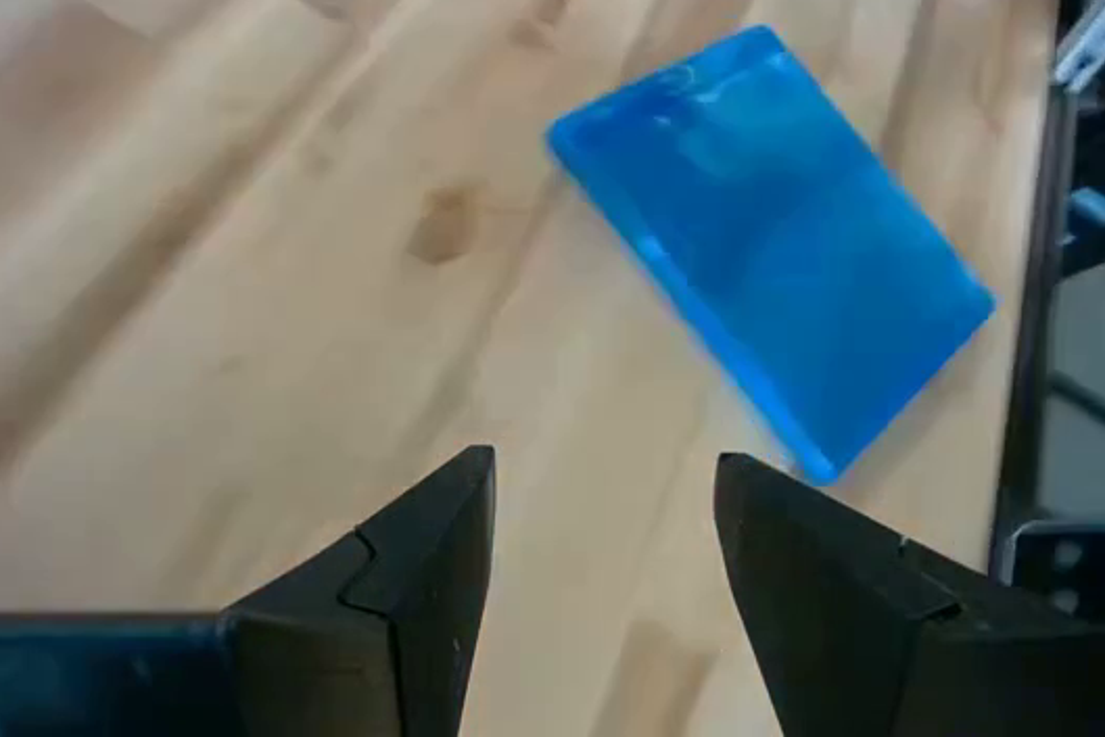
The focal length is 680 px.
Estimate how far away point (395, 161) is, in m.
0.261
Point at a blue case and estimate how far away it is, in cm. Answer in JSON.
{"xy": [830, 297], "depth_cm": 30.5}
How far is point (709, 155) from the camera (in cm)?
30.8
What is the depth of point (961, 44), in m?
0.432
